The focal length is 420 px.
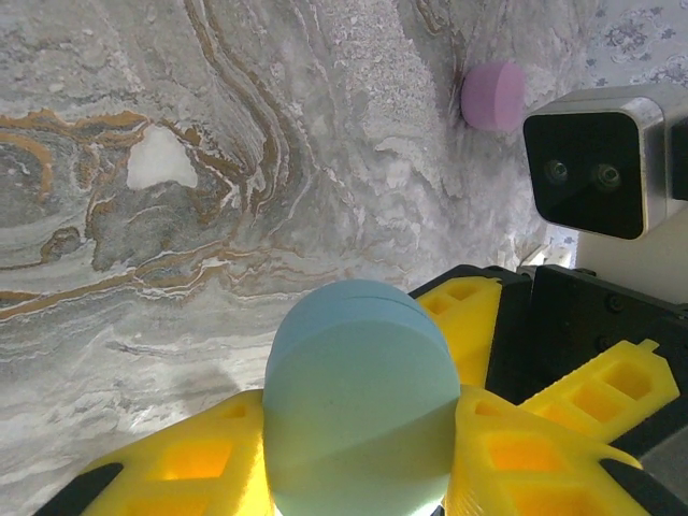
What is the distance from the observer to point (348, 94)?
17.8cm

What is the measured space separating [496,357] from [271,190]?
107 millimetres

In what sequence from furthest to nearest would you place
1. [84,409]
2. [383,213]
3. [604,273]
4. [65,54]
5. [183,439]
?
1. [383,213]
2. [604,273]
3. [84,409]
4. [65,54]
5. [183,439]

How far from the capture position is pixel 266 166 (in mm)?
150

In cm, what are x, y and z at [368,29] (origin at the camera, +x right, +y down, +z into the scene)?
(0.8, -9.8, 18.0)

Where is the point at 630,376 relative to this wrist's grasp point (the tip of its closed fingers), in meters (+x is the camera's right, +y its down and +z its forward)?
(0.071, -0.005, 0.014)

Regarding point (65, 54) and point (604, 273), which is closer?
point (65, 54)

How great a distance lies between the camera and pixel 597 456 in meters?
0.062

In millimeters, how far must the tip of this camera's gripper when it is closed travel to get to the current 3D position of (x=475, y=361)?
79

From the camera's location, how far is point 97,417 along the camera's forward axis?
12.0 cm

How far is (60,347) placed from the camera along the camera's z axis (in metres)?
0.108

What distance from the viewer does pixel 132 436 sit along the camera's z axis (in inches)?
5.16

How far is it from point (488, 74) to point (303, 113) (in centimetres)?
14.7

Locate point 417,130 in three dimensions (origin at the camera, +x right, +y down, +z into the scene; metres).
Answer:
(0.038, -0.070, 0.232)

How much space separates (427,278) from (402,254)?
4.4 centimetres

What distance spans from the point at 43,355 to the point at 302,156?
105 mm

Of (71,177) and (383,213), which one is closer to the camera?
(71,177)

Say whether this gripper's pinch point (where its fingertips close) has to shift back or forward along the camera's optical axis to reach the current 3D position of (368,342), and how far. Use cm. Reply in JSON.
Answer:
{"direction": "back", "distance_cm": 1.7}

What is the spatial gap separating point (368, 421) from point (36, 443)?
0.092 meters

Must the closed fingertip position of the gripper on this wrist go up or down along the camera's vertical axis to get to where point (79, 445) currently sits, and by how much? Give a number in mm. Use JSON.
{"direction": "down", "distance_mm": 18}

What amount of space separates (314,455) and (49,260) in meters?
0.079

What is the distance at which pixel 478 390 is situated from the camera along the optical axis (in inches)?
3.34

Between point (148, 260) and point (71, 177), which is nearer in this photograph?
point (71, 177)

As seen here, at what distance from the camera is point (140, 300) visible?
0.123m

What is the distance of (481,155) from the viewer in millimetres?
314

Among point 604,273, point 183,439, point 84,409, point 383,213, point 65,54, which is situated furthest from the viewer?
point 383,213

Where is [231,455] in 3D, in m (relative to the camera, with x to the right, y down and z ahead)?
(-0.019, 0.031, 0.066)
